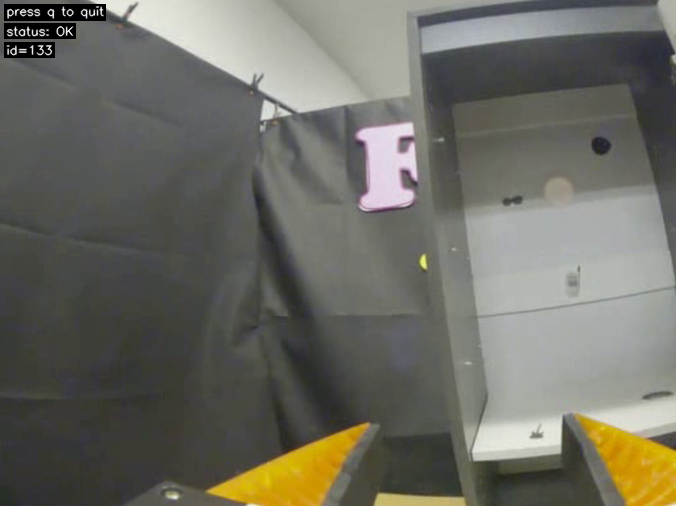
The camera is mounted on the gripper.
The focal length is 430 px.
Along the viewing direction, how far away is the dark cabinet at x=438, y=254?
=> ~18 inches
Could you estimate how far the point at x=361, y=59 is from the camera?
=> ~107 inches
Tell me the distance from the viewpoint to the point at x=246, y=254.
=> ~48 inches
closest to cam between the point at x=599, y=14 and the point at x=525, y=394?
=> the point at x=599, y=14
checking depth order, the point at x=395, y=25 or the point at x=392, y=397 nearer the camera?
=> the point at x=392, y=397
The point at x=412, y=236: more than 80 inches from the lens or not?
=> no
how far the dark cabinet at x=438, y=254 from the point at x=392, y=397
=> ~29 inches
